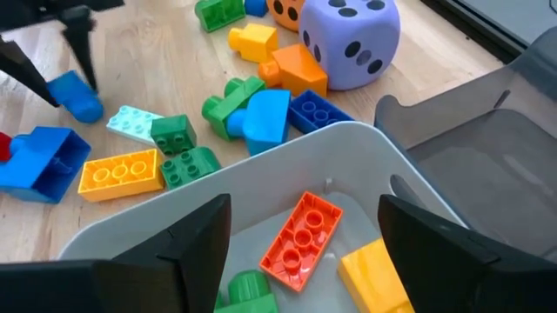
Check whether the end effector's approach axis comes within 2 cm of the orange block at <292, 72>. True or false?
False
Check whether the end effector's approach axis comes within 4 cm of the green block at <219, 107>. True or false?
False
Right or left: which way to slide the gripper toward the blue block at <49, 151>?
left
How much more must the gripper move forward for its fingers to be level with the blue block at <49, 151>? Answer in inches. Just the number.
5.3
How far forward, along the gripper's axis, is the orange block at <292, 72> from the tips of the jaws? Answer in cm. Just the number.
20.1
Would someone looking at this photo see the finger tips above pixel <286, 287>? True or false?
True
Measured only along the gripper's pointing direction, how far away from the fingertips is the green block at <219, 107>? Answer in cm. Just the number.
16.6
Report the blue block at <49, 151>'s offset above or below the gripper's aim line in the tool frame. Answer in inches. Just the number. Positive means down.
1.0
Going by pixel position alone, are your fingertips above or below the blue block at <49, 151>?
Below
